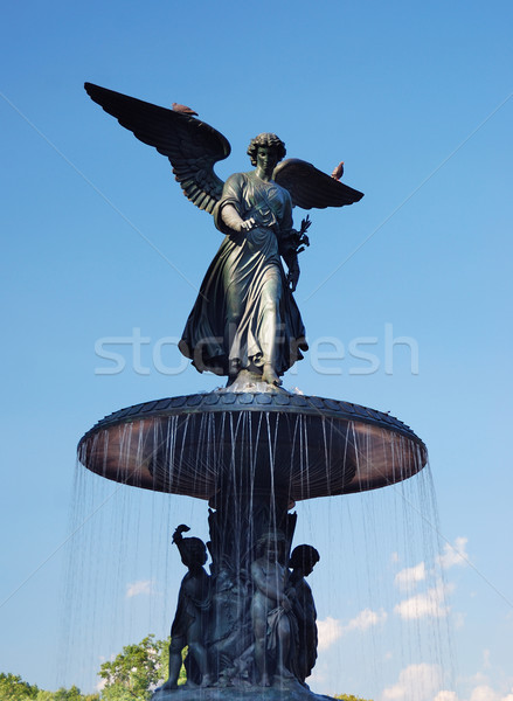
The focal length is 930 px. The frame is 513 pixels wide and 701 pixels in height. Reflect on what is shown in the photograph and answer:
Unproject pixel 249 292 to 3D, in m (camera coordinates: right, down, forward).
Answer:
(-0.11, -0.92, 14.80)

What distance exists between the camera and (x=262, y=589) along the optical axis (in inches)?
484

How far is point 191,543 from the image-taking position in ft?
42.6

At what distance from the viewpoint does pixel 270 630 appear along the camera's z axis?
1219 centimetres

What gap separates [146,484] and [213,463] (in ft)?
6.96

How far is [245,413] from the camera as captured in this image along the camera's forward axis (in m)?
12.0

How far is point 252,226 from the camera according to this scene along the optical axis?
1478cm

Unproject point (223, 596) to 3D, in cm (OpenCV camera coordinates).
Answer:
(-45, 338, 1285)

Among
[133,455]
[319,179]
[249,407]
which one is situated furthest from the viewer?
[319,179]

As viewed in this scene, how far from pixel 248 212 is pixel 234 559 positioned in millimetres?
5541

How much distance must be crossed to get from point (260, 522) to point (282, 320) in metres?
3.42

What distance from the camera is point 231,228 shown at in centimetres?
1473

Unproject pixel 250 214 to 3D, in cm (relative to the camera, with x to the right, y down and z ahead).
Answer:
(-9, -221, 1513)

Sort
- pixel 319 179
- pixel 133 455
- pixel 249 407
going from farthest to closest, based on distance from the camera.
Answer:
pixel 319 179, pixel 133 455, pixel 249 407

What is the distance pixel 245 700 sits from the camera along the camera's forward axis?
11.6 m

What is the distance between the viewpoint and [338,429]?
12.5m

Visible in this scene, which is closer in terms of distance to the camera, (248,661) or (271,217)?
(248,661)

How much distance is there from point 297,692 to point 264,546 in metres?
1.89

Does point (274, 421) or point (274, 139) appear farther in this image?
point (274, 139)

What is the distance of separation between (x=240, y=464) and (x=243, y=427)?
108cm

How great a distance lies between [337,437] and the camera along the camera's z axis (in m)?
12.8

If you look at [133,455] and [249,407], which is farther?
[133,455]

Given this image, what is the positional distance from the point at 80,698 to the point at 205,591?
2993 cm
